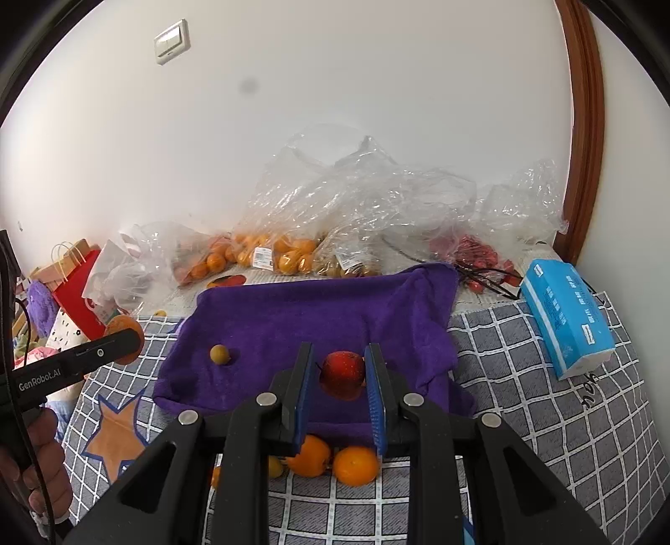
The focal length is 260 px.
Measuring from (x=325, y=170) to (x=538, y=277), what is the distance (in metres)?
0.355

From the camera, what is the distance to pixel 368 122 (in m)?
0.372

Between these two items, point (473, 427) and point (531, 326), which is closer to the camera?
point (473, 427)

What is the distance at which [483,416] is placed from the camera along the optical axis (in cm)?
6.4

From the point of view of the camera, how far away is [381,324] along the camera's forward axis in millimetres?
318

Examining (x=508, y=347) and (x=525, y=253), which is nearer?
(x=508, y=347)

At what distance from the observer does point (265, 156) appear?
1.402 feet

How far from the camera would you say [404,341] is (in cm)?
29.5

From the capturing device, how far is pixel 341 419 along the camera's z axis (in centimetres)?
23.8

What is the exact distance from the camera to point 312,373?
3.92 inches

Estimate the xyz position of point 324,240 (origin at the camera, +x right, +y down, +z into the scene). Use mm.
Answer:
(-25, -73, 413)

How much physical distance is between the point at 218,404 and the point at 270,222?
0.308 meters

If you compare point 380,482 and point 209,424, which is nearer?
point 209,424

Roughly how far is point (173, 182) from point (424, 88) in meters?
0.550

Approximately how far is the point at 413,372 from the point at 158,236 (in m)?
0.434

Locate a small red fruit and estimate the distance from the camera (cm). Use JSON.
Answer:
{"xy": [342, 374], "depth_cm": 11.0}

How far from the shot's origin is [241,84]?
1.095 ft

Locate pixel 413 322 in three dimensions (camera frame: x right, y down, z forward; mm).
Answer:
(88, 44, 300)
